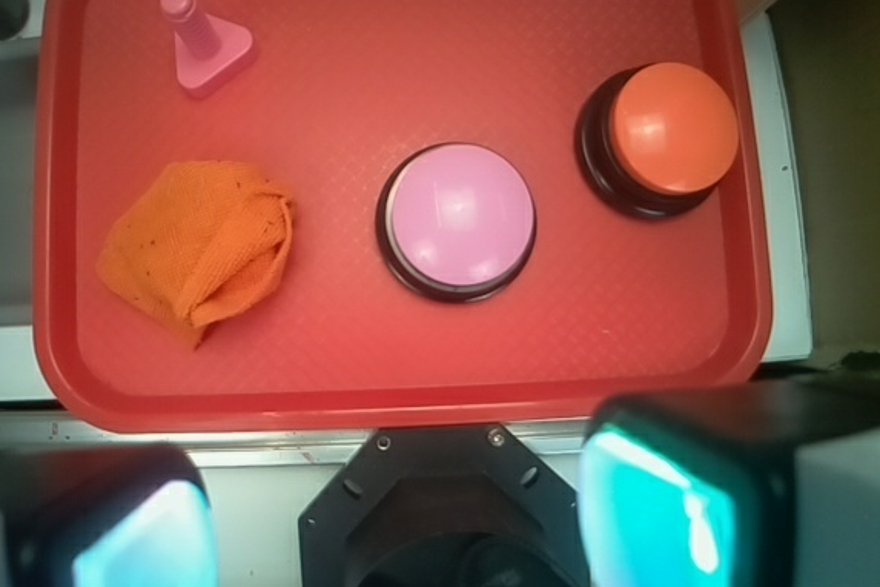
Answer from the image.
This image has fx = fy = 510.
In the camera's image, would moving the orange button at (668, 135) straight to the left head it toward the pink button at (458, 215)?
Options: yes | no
yes
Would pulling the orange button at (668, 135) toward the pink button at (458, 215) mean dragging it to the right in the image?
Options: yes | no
no
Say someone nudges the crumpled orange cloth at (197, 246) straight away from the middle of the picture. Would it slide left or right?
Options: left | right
left
